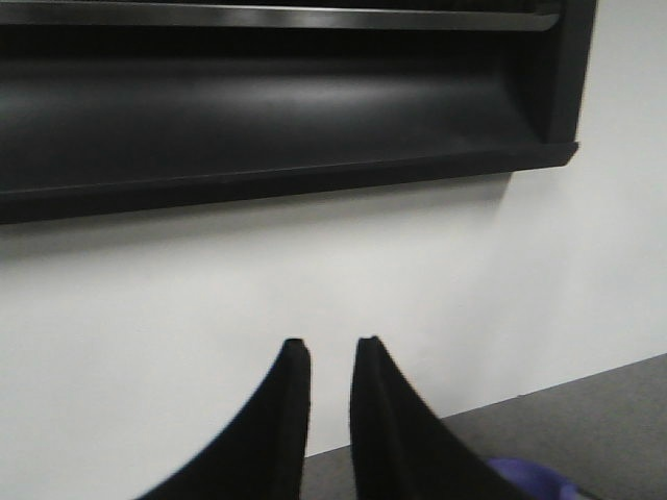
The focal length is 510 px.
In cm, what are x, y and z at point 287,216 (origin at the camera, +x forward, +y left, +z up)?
(45.3, 4.2, 1.2)

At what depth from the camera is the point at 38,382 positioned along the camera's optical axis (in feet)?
1.369

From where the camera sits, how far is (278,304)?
0.474 meters

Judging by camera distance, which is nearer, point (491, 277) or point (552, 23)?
point (552, 23)

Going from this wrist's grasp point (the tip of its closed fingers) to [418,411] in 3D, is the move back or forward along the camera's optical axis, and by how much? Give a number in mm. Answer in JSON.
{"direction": "back", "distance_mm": 34}

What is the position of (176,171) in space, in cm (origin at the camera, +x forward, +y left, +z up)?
(34.8, 10.6, 3.9)

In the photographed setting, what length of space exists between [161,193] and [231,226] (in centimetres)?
10.0

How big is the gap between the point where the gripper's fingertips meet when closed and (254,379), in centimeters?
39.7

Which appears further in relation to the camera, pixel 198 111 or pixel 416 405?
pixel 198 111

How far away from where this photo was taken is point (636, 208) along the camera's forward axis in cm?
60.3

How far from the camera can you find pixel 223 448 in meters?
0.070

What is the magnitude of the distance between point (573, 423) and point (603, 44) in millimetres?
412

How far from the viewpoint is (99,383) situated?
0.436 metres

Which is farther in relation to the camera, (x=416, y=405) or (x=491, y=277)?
(x=491, y=277)

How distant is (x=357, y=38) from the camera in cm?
40.2

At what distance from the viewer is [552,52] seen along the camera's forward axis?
1.408 ft

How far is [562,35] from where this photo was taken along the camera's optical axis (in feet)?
1.384

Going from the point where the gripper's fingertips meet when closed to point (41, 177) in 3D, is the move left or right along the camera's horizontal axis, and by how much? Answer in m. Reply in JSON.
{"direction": "left", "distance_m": 0.181}

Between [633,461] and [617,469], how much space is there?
0.075 feet

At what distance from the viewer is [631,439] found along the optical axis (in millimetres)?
565

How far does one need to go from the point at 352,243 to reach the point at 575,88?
0.235 meters

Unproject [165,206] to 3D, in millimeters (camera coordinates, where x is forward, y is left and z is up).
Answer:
(352, 115, 16)

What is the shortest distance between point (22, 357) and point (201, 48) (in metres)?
0.277

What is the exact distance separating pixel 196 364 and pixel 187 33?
0.278m

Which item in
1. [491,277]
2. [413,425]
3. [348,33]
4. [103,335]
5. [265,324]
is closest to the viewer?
[413,425]

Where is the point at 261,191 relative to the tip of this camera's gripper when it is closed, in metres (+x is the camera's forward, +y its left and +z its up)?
(0.253, 0.052, 0.061)

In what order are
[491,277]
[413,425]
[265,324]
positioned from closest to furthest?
[413,425] < [265,324] < [491,277]
